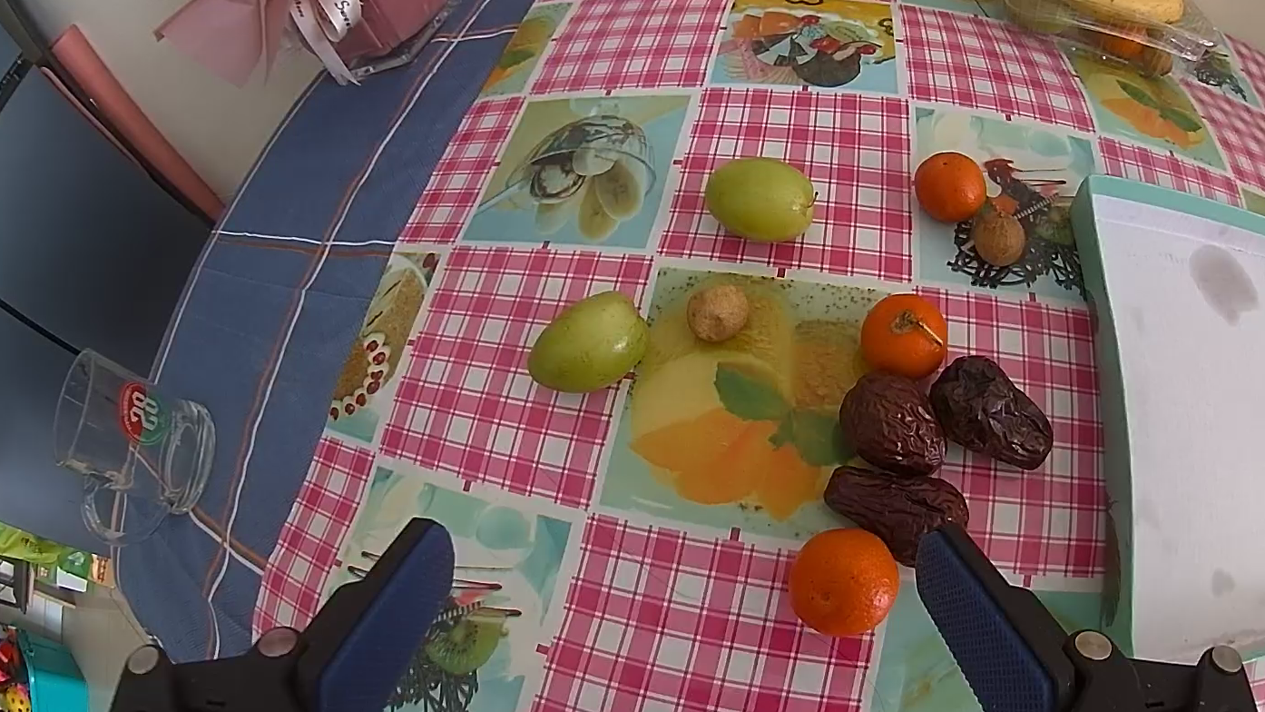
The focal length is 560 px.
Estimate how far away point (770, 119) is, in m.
0.295
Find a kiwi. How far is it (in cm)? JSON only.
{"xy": [461, 648], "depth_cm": 20.2}
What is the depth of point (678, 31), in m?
0.338
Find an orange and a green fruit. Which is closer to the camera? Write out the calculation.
Orange: pixel (844, 570), depth ≈ 16.9 cm
Green fruit: pixel (759, 197), depth ≈ 23.5 cm
Comparison: 16.9 < 23.5
Closer: orange
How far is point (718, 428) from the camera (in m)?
0.231
